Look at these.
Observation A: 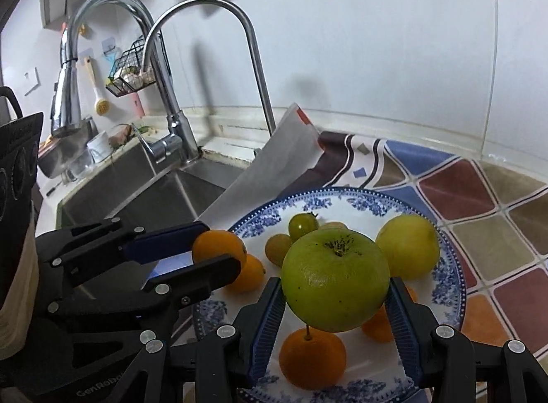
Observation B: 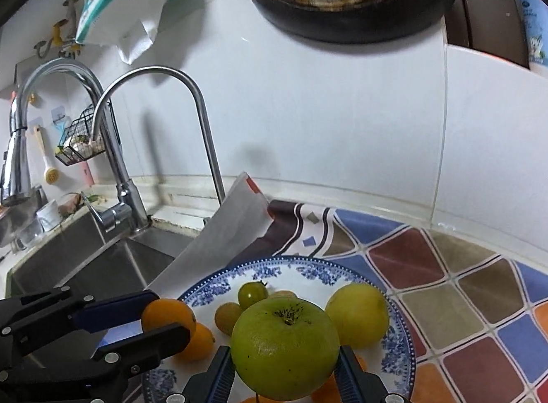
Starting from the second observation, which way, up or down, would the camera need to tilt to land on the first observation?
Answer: down
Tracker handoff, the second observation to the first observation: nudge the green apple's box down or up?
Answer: up
